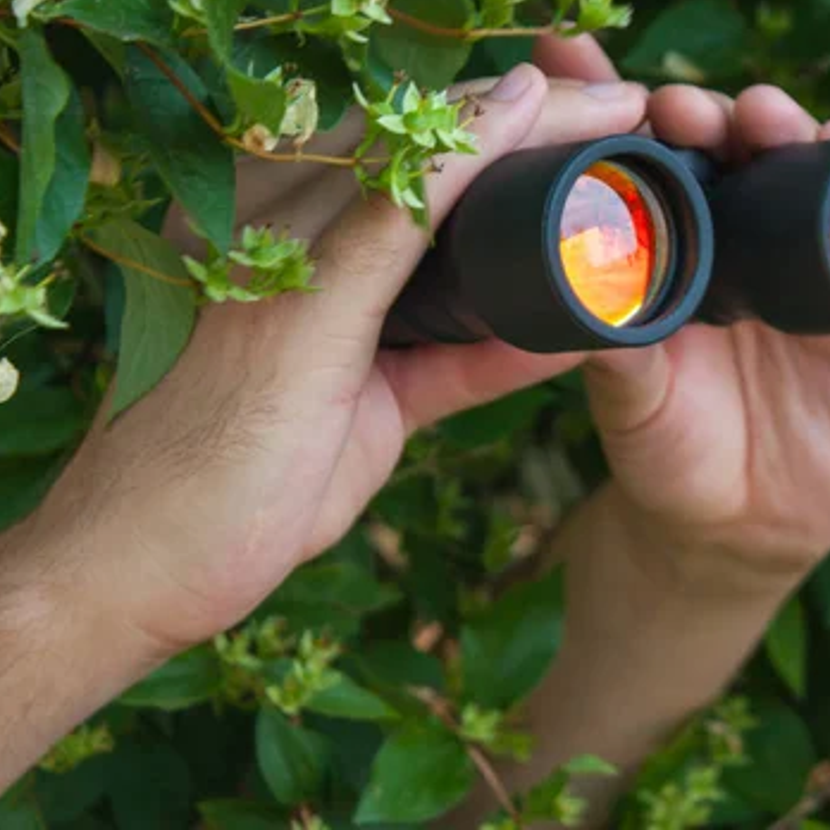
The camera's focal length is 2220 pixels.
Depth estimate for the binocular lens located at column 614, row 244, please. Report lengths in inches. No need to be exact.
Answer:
The depth is 25 in.
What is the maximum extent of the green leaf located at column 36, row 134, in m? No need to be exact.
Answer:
0.05 m.
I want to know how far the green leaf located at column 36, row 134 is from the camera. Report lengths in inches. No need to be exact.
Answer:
Its depth is about 20 in.
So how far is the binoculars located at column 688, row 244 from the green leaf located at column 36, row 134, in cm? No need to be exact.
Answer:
It comes to 18 cm.
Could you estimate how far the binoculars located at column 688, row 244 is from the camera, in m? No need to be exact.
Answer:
Maybe 0.62 m.
